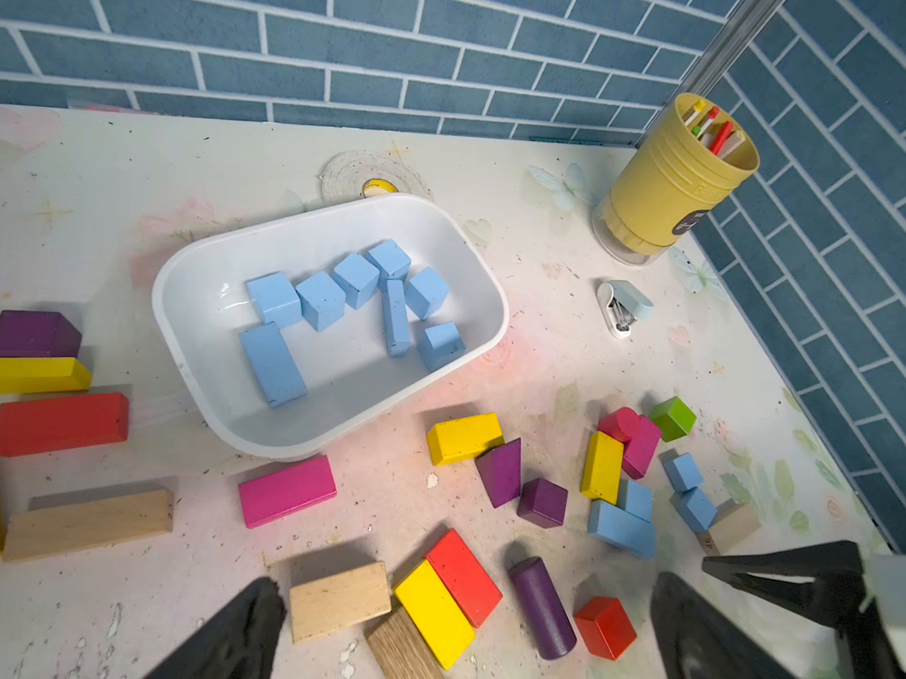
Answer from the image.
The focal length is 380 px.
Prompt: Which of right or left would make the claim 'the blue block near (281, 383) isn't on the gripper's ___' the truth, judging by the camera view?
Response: right

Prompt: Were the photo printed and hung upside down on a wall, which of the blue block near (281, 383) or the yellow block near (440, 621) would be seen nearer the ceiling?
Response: the yellow block

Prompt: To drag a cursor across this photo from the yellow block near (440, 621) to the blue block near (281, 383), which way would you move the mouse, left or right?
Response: left

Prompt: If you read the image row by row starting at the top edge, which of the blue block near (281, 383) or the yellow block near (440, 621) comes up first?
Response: the blue block

